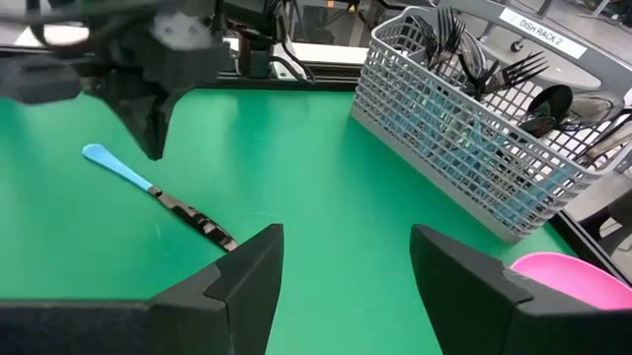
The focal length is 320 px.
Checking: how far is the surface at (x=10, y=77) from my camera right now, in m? Around 0.185 m
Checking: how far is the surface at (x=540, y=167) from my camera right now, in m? Around 0.337 m
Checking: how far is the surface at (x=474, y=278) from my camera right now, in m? Around 0.069 m
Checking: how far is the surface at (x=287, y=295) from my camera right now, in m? Around 0.298 m
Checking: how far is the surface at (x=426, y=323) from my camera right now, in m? Around 0.305 m
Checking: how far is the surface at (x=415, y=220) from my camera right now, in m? Around 0.395 m
